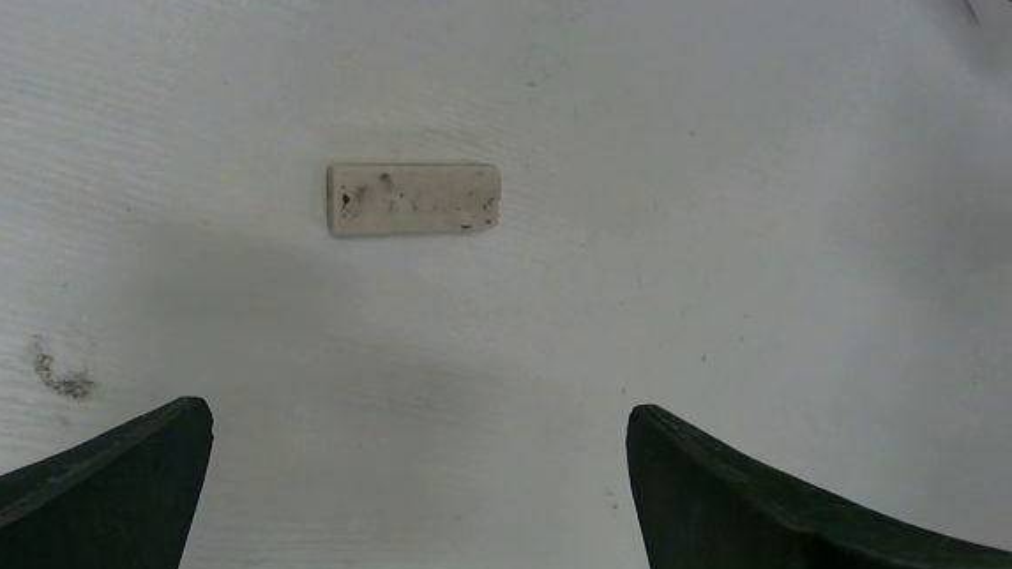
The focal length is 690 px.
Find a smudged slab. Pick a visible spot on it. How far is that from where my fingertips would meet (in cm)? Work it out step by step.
Where the fingertips would meet: at (413, 415), depth ≈ 14.9 cm
Smudged slab: at (414, 198), depth ≈ 21.0 cm
Ahead = object depth - fingertip depth = 21.0 - 14.9 = 6.1 cm
Right of the fingertips ≈ -0.2 cm
Down from the fingertips ≈ -5.9 cm
Total distance = √(ahead² + right² + down²) = √(6.1² + (-0.2)² + (-5.9)²) = 8.5 cm
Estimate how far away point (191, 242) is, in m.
0.202
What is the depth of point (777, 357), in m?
0.302
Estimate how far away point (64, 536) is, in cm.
9.3
